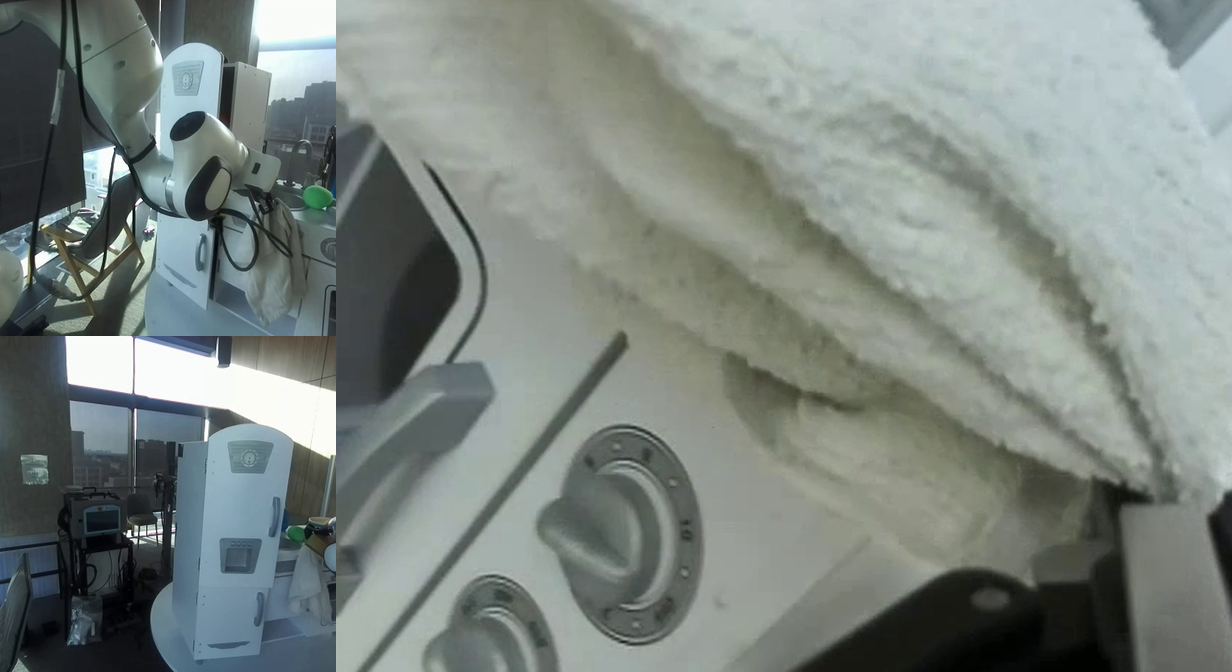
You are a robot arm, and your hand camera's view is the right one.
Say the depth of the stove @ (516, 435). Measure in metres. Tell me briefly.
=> About 0.330m.
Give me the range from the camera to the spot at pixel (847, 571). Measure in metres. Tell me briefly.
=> Close to 0.245m.
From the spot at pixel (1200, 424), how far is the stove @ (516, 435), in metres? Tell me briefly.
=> Somewhere around 0.237m.
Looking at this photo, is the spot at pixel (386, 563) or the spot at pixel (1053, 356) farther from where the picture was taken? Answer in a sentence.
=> That would be the spot at pixel (386, 563).
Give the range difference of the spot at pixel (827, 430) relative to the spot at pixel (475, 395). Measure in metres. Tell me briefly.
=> -0.177m, approximately.
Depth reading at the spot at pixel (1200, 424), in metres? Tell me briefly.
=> Estimated at 0.133m.
